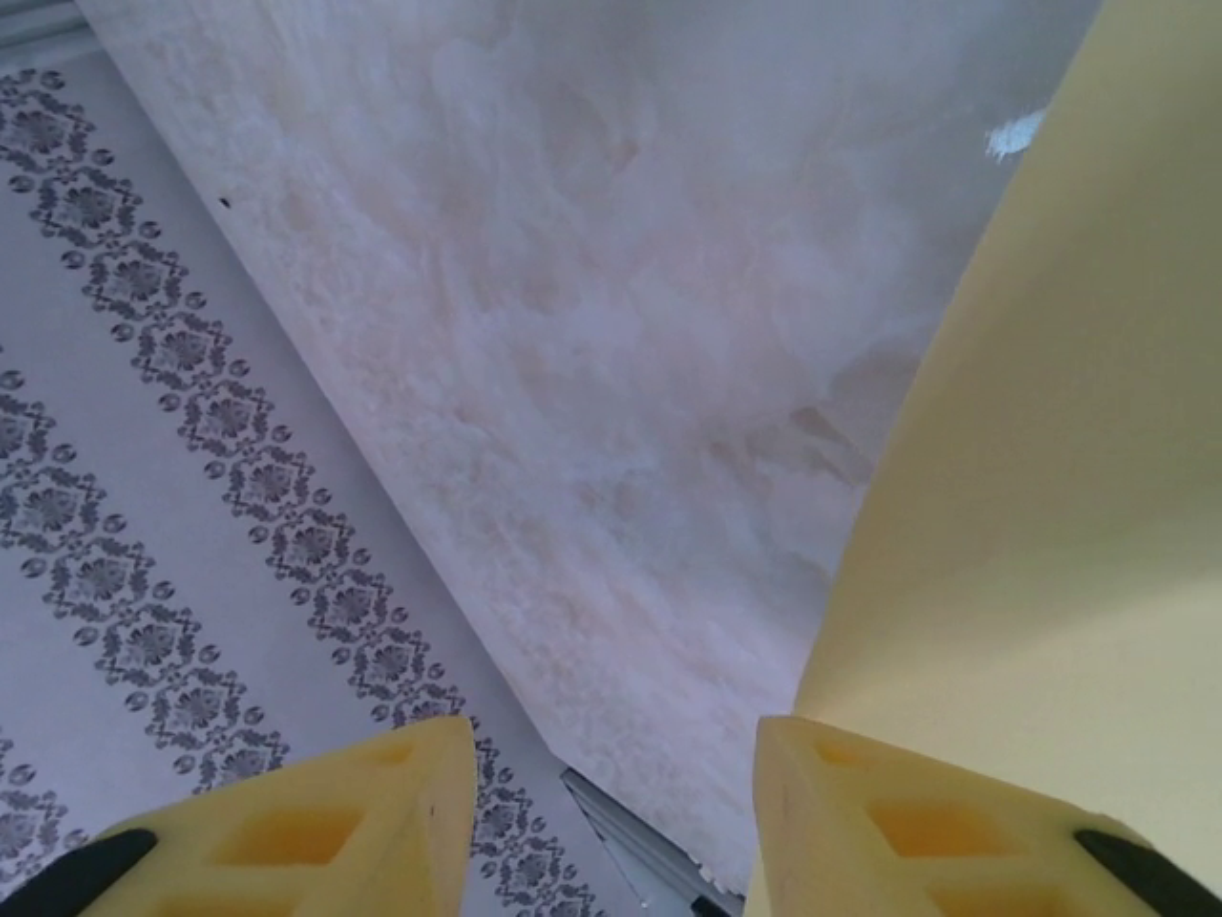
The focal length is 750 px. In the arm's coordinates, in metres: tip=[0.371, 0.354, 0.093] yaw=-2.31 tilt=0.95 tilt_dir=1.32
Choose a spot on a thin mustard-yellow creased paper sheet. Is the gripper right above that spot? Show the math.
Thin mustard-yellow creased paper sheet: pixel (1024, 621)
Where the gripper would land: (955, 471)
Error right in the image ≈ 0.022 m
Error up in the image ≈ -0.021 m
Image right, in the arm's axes = (cos(yaw), sin(yaw)) = (cos(-2.31), sin(-2.31)) = (-0.674, -0.739)
Image up, in the arm's axes = (-sin(yaw), cos(yaw)) = (0.739, -0.674)
Move = error right * image right + error up * image up = 0.022 * (-0.674, -0.739) + (-0.021) * (0.739, -0.674) = (-0.030, -0.002) m
Goal = tip + move = (0.371, 0.354) + (-0.030, -0.002) = (0.341, 0.352) m
Length of the move = sqrt((-0.030)^2 + (-0.002)^2) = 0.030 m
Lined up (within 0.02 m)? 0.030 >= 0.02, so no
